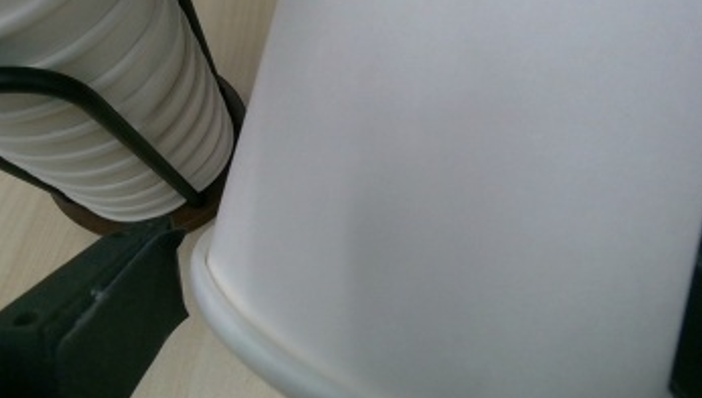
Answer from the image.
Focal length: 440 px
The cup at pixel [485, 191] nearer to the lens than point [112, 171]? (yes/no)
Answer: Yes
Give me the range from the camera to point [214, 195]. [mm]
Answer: Point [214, 195] sits about 222 mm away.
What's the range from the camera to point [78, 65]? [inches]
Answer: Estimated at 4.7 in.
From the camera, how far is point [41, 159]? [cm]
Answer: That's 15.1 cm.
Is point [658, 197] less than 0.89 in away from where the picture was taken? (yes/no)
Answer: No
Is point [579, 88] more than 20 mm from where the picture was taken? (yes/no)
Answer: Yes
